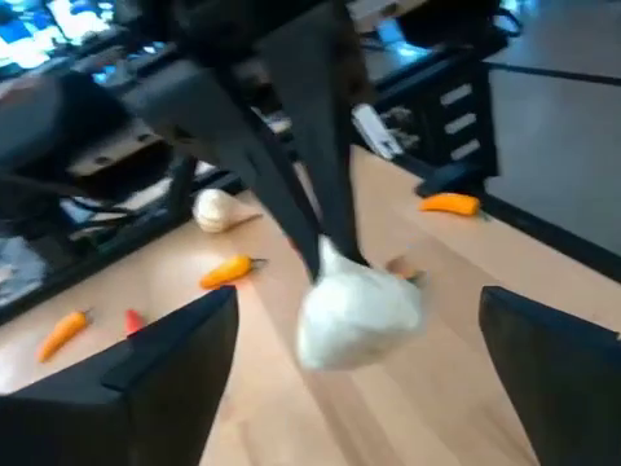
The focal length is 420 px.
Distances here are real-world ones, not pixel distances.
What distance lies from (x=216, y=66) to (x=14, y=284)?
48.1cm

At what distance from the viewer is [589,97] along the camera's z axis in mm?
1831

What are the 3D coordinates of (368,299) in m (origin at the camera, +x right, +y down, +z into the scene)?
(0.015, 0.017, 0.109)

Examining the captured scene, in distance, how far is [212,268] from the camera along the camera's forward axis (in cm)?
40.9

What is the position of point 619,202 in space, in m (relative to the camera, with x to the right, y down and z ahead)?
(0.983, -0.097, 1.287)

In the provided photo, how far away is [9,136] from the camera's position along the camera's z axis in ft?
0.467

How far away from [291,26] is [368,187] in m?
0.306

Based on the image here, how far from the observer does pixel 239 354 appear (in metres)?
0.305

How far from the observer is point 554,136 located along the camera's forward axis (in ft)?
5.583

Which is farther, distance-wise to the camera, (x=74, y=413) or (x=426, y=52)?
(x=426, y=52)

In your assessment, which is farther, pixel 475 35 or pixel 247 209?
pixel 475 35

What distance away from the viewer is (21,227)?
45.2 centimetres

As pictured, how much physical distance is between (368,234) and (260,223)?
0.434 feet

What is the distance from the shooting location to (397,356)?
0.828 feet

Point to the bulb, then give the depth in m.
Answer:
[355, 311], 0.107 m

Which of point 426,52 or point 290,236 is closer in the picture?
point 290,236

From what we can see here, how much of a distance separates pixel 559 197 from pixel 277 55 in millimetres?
1550

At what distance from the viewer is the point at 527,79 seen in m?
2.191
